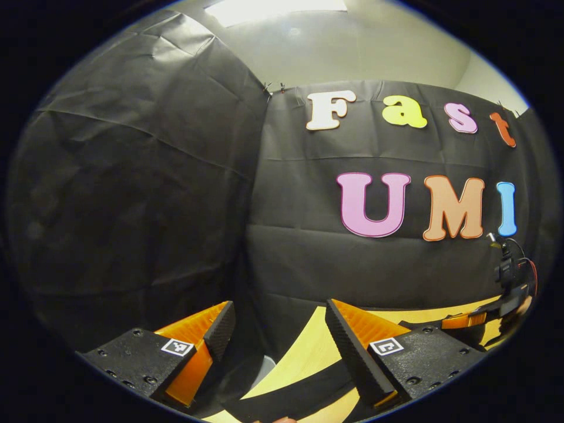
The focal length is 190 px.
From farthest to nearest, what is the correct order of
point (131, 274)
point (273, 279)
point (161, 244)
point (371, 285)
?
point (273, 279) → point (371, 285) → point (161, 244) → point (131, 274)

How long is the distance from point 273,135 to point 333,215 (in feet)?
2.01

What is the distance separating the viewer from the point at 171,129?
0.39 metres

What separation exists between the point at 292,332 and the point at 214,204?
2.463 ft

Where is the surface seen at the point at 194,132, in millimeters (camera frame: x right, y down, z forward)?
(-268, -277, 481)

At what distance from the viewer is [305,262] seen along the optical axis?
0.75 m

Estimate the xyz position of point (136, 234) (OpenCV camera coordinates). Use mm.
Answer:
(-330, 57, 325)

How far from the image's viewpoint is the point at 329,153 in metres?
0.81

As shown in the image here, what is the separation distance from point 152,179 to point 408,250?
34.64 inches

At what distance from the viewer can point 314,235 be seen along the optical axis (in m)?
0.76

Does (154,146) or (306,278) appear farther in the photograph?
(306,278)

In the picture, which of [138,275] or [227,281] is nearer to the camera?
[138,275]

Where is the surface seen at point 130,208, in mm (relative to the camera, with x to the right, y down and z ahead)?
(-330, -8, 308)

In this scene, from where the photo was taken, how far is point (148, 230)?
360mm

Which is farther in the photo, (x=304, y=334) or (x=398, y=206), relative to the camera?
(x=398, y=206)

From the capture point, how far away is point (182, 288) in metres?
0.46

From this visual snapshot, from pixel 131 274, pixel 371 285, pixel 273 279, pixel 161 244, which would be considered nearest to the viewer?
pixel 131 274

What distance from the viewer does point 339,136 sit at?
2.604 ft

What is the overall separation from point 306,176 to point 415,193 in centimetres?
49.6

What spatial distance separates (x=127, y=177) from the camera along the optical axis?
290mm

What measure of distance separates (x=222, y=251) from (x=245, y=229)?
224mm

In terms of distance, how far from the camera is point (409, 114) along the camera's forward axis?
0.63 meters

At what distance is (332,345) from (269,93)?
1.48m
